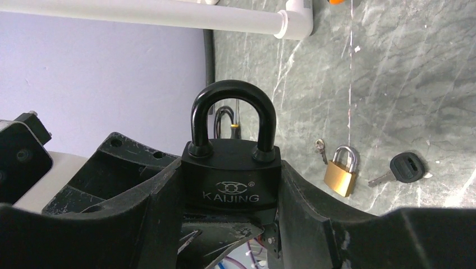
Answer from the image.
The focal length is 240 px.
1. If the camera moved only as far as the black padlock near <230, 166> is away, would it still fall short of the brass padlock near <339, 177>?
yes
2. Measuring horizontal pixel position from the image's left edge, is the black padlock near <230, 166> nearer to that edge than the brass padlock near <339, 177>?
yes
3. If you faced the camera, which of your ears, right or left, would be farther from the brass padlock near <339, 177>?
right
4. With the camera turned upside down around its lens axis, which side of the black padlock near <230, 166> would the key near <407, 167> be on, right or left?
left
5. If you stood where the camera is, facing the same way, which way, right or left, would you turn your head to look straight at the key near <407, 167>?
right
6. Which fits the blank to make this true, farther from or closer to: 'the key near <407, 167> is ___ the camera than the black padlock near <230, 166>'?
farther from
